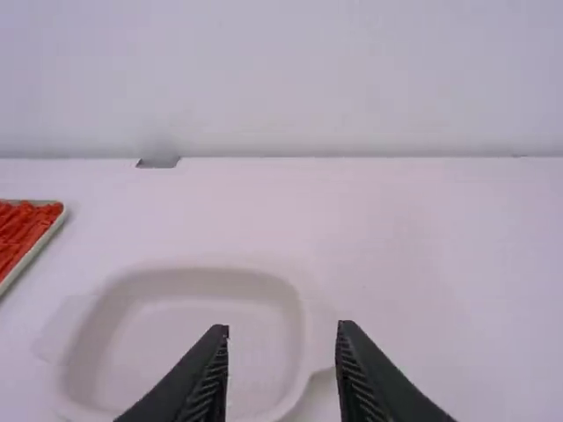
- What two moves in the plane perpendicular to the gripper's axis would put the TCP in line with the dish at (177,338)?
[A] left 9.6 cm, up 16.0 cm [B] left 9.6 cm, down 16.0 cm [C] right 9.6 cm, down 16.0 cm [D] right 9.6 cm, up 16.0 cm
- B
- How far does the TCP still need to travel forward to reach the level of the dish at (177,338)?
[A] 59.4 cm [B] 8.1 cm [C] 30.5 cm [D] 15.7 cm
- D
